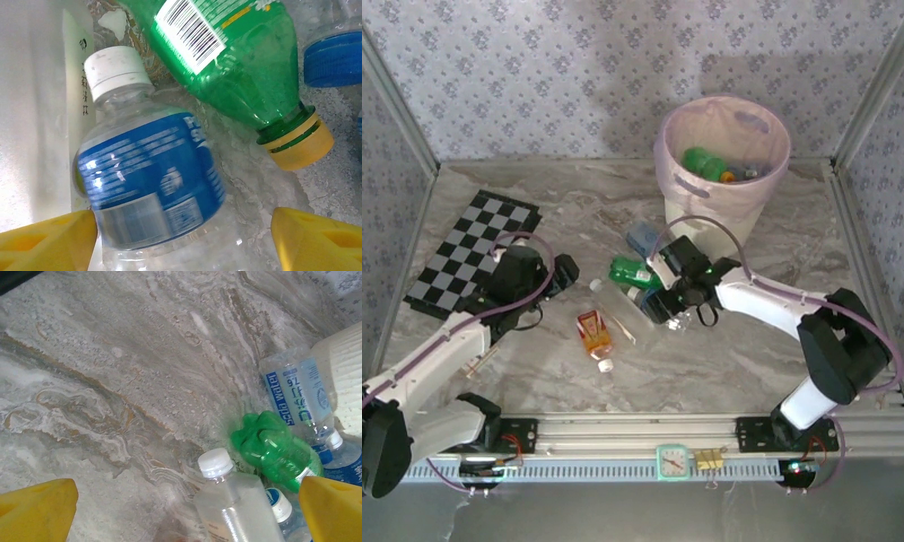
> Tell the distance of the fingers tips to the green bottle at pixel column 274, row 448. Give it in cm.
Straight-line range from the fingertips to the green bottle at pixel column 274, row 448: 15.9cm.
